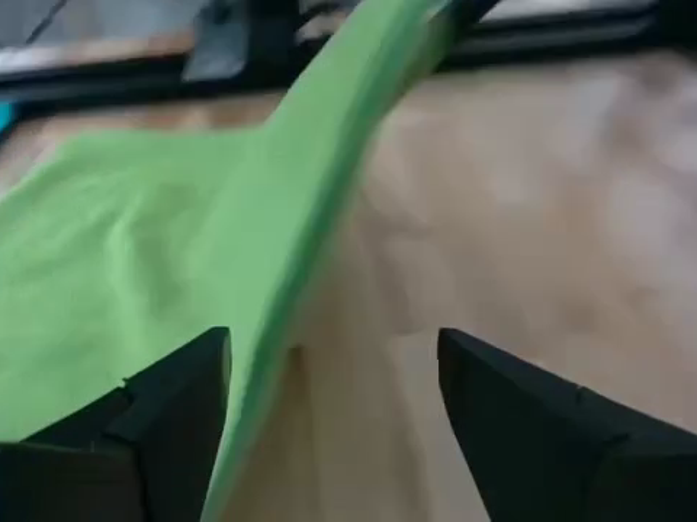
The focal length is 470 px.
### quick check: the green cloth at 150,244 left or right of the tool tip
left

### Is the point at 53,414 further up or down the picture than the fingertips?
down

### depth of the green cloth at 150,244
approx. 0.292 m

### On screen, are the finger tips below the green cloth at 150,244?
yes

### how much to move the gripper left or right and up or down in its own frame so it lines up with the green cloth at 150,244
left 0.099 m, down 0.032 m

